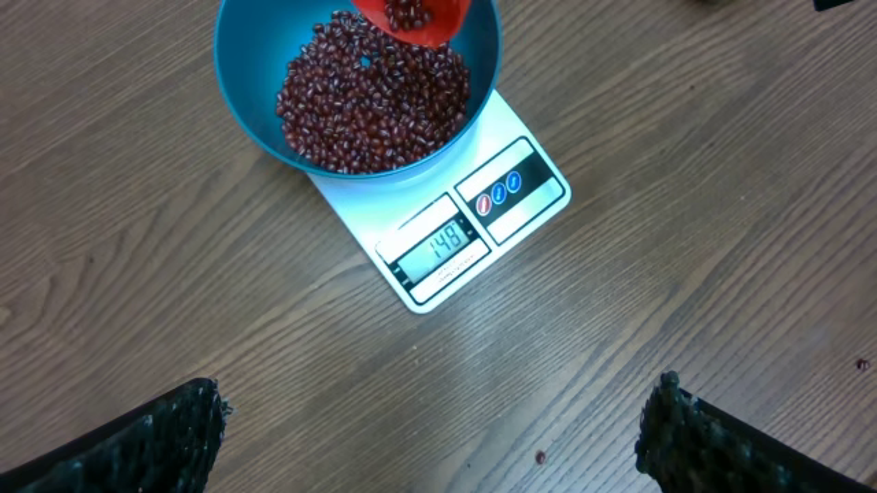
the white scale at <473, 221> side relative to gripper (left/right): right
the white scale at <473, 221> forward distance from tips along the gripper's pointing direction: 0.24 meters
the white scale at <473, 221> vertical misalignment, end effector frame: 0.06 meters down
